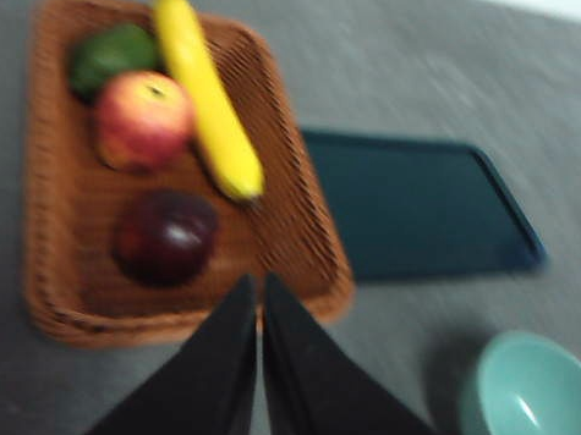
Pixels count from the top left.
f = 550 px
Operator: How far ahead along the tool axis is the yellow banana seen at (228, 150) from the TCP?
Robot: 283 mm.
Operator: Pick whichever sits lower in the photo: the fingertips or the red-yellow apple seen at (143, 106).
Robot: The fingertips.
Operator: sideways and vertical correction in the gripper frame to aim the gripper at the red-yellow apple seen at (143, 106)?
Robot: 79 mm left and 27 mm down.
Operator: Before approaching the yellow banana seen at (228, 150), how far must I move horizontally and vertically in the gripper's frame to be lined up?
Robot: 25 mm left and 69 mm down.
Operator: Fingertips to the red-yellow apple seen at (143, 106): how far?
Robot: 268 mm.
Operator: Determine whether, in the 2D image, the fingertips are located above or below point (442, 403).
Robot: Above.
